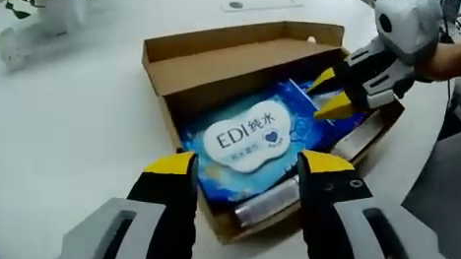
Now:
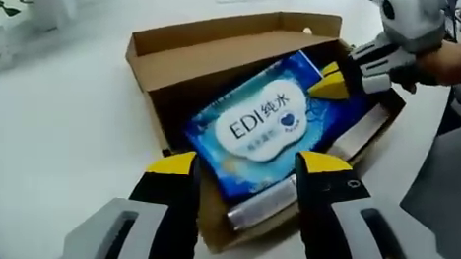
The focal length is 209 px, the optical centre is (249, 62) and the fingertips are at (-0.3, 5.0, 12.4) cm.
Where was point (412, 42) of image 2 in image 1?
[409, 56]
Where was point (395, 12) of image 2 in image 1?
[392, 25]
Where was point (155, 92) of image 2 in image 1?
[169, 96]
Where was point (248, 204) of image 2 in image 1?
[254, 202]
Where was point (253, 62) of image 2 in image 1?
[262, 69]
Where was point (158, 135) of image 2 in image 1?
[173, 136]
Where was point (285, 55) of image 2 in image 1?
[291, 63]
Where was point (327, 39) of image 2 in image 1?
[330, 48]
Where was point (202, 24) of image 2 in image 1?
[211, 32]
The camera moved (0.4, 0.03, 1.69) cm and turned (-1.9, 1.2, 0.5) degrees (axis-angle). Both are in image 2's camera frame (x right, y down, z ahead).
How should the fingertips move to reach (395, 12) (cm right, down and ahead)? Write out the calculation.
Same point in image 1: (392, 25)
Lens distortion: too large to triangulate
Depth by eye ≈ 17.5 cm
Right of the camera ≈ 15.3 cm
Down from the camera ≈ -5.2 cm
Offset = (right, down, depth) - fingertips = (15.3, -5.2, 17.5) - (-0.3, 5.0, 12.4) = (15.6, -10.2, 5.1) cm
Between the fingers? no
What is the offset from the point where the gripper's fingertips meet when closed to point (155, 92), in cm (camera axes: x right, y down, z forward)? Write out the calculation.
Same point in image 1: (169, 96)
Lens distortion: too large to triangulate
Depth by eye ≈ 18.2 cm
Right of the camera ≈ -9.0 cm
Down from the camera ≈ 2.8 cm
Offset = (right, down, depth) - fingertips = (-9.0, 2.8, 18.2) - (-0.3, 5.0, 12.4) = (-8.7, -2.2, 5.8) cm
Between the fingers? no
